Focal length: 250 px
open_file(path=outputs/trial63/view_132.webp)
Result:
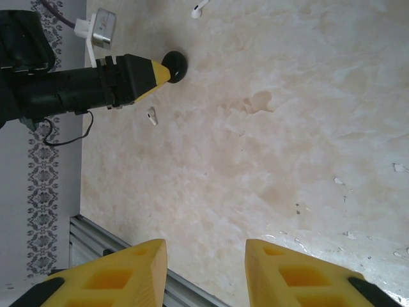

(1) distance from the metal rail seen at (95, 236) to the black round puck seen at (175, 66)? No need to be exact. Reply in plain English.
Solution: I get 0.46 m.
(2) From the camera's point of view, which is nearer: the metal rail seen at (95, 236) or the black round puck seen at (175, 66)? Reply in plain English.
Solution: The black round puck is closer.
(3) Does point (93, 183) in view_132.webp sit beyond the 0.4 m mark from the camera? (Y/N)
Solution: Y
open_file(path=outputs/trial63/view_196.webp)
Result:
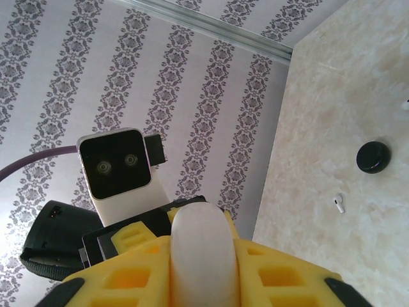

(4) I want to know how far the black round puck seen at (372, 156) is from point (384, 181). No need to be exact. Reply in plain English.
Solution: ~0.04 m
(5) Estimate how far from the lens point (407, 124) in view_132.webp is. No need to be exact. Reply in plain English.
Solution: I'd estimate 0.22 m.
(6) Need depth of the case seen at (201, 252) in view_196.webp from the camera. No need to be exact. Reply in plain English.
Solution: The camera is 0.07 m from the case seen at (201, 252) in view_196.webp.
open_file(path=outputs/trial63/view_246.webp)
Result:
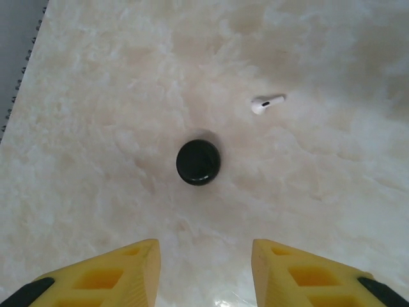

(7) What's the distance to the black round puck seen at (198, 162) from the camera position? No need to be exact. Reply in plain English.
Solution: I'd estimate 0.26 m.
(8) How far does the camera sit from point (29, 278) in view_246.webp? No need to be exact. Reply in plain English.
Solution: Depth: 0.37 m.
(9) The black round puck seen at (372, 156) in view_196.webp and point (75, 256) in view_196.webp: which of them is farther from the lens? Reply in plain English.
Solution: My answer is the black round puck seen at (372, 156) in view_196.webp.
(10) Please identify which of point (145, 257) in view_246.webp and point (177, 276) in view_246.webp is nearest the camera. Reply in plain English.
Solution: Pretty sure it's point (145, 257) in view_246.webp.
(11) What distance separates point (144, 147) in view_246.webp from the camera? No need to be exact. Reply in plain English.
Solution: Approximately 0.31 m.
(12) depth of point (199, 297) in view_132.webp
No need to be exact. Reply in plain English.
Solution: 0.39 m.
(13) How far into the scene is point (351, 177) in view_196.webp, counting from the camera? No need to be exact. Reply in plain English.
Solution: Roughly 0.42 m from the viewpoint.
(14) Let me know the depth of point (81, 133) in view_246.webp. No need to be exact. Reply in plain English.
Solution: I'd say 0.35 m.
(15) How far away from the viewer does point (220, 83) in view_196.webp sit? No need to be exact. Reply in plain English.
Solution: It's roughly 0.78 m from the lens.
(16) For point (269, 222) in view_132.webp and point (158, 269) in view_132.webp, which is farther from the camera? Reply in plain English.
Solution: My answer is point (269, 222) in view_132.webp.
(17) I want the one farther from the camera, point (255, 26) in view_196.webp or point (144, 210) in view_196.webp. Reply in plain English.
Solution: It would be point (255, 26) in view_196.webp.
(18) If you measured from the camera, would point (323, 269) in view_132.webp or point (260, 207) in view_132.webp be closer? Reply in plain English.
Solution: Pretty sure it's point (323, 269) in view_132.webp.
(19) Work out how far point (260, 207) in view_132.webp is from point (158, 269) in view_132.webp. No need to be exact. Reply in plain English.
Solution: It's about 0.25 m.
